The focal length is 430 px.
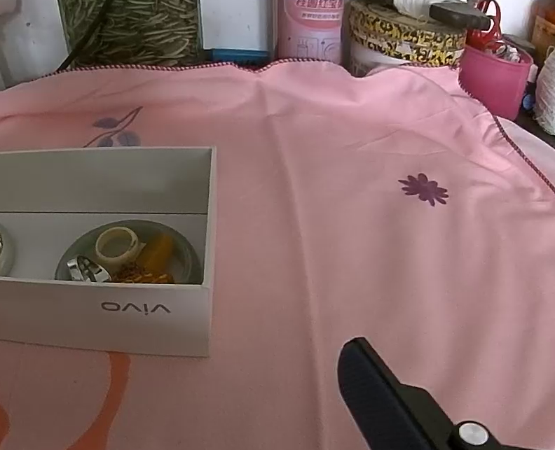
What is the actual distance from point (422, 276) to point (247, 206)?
0.11 m

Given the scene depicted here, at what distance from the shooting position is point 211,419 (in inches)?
6.15

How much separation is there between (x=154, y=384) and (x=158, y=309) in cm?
3.7

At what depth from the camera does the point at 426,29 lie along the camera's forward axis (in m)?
0.30

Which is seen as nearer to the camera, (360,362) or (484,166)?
(360,362)

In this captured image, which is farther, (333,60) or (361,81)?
(333,60)

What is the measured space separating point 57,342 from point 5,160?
114 mm

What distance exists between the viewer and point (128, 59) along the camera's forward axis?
305 millimetres

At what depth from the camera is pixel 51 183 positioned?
0.715ft

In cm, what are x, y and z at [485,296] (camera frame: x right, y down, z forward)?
(11.6, 3.7, 21.4)

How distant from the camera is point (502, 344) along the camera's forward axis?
191 mm

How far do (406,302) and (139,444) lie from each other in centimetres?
14.0

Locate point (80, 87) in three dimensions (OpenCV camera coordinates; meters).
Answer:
(-0.138, -0.101, 0.276)

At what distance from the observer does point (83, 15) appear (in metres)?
0.28

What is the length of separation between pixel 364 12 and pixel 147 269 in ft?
0.89

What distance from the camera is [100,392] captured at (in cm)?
15.8

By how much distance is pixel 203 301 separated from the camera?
15.2 cm

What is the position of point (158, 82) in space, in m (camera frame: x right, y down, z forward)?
(-0.086, -0.108, 0.300)

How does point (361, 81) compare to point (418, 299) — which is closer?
point (418, 299)

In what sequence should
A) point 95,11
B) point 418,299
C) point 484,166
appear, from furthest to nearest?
point 484,166, point 95,11, point 418,299

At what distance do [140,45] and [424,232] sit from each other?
0.24 m

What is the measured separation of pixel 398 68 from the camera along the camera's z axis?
0.32 meters

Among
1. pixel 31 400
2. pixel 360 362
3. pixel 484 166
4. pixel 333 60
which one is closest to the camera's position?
pixel 360 362
